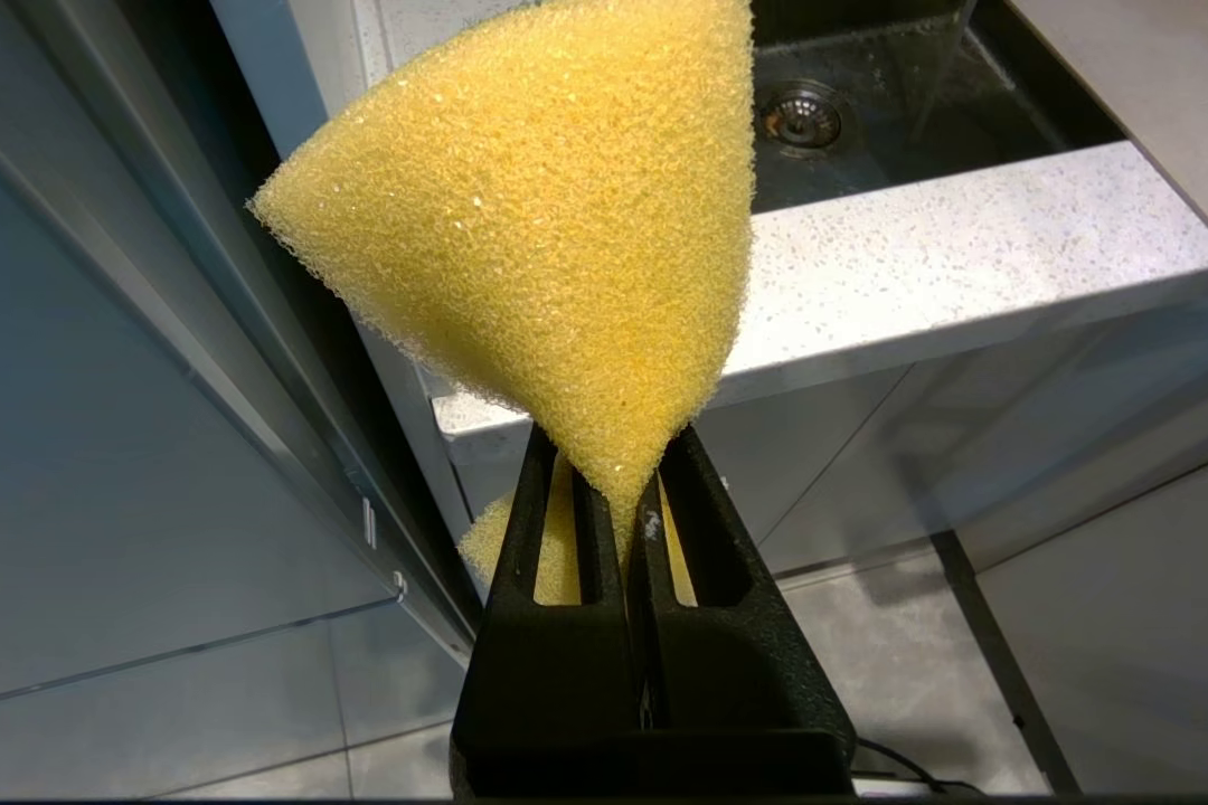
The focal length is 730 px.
Would a 16 centimetres slot accommodate the drain widthwise? Write 1 for yes and 0 for no.
Answer: 1
